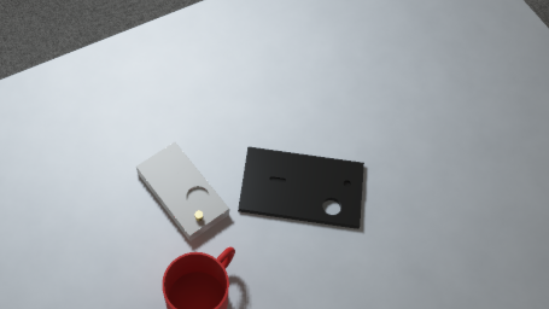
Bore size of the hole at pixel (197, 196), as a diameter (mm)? 36 mm
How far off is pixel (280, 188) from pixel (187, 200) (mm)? 145 mm
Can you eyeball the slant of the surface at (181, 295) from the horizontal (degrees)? 0 deg
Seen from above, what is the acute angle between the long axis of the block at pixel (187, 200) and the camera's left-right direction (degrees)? 51 deg
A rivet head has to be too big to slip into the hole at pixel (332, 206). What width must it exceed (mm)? 29 mm
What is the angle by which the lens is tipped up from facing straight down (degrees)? 28 deg
